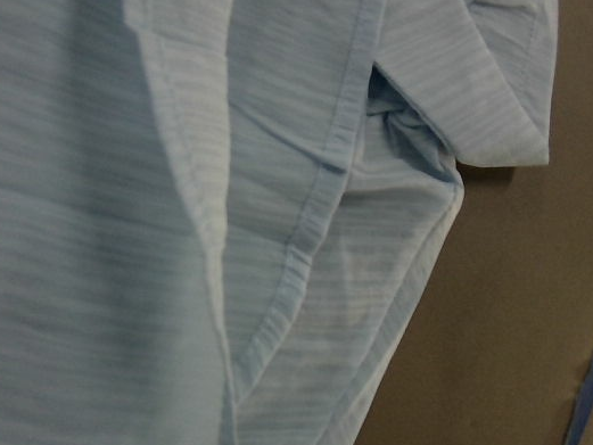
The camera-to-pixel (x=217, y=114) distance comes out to 168 millimetres.
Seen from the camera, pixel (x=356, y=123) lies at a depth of 185 millimetres.
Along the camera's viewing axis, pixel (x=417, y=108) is 184 millimetres out.
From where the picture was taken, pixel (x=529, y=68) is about 213 millimetres away.
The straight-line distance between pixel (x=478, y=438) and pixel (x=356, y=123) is 122 millimetres.
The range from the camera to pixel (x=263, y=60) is 176 millimetres.
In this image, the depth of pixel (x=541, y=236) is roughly 209 millimetres.
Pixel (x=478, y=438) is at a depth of 189 millimetres.
